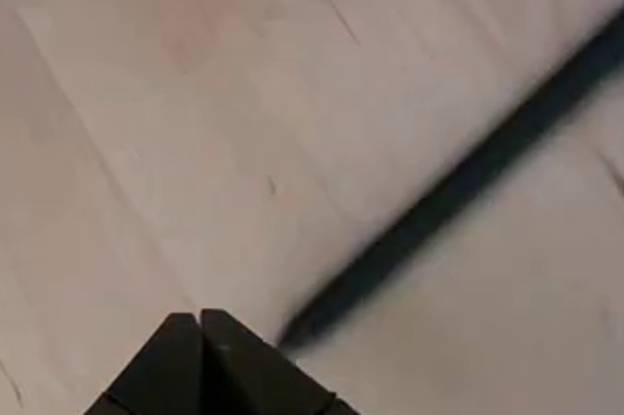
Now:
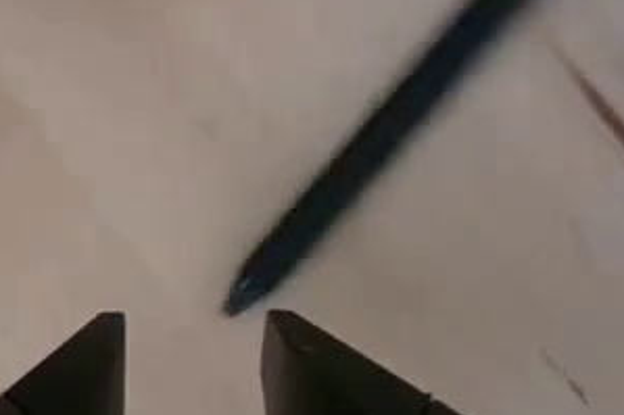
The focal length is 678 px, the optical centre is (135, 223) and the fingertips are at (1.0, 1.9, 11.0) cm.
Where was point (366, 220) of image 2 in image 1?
[410, 288]
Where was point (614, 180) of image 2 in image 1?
out of view
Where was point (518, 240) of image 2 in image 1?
[552, 321]
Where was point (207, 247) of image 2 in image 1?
[252, 294]
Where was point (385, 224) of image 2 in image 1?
[428, 293]
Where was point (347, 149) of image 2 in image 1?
[398, 220]
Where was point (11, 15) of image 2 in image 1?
[89, 61]
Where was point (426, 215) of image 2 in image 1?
[468, 289]
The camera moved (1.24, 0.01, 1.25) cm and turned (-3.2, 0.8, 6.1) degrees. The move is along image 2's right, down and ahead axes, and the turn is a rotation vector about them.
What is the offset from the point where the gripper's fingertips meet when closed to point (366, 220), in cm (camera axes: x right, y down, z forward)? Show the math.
Match in image 1: (410, 288)
Lens distortion: small
Corrected for the turn = (410, 288) rotated by (3.2, -0.8, -6.1) degrees = (402, 221)
Disparity in x = 402 - 366 = 36 px
Pixels from centre = 402 - 135 = 267 px
Depth = (focal length * move right - pixels from centre * move ahead) / disparity = (678 * 1.24 - 267 * 1.25) / 36 = (840.72 - 333.75) / 36 = 506.97 / 36 = 14.1 cm
Right of the camera = (x - centre x) * depth / focal length = (366 - 135) * 14.1 / 678 = 4.8 cm
Down from the camera = (y - centre y) * depth / focal length = (220 - 223) * 14.1 / 678 = -0.1 cm
From the fingertips = (right, down, depth) - fingertips = (4.8, -0.1, 14.1) - (1.0, 1.9, 11.0) = (3.8, -2.0, 3.1) cm
Between the fingers? no
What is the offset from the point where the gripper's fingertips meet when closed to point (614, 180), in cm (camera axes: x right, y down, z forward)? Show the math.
Match in image 1: out of view, so can't triangulate
Depth by eye: about 12.6 cm
Right of the camera = (x - centre x) * depth / focal length = (614 - 135) * 12.6 / 678 = 8.9 cm
Down from the camera = (y - centre y) * depth / focal length = (180 - 223) * 12.6 / 678 = -0.8 cm
From the fingertips = (right, down, depth) - fingertips = (8.9, -0.8, 12.6) - (1.0, 1.9, 11.0) = (7.9, -2.7, 1.6) cm
Between the fingers? no
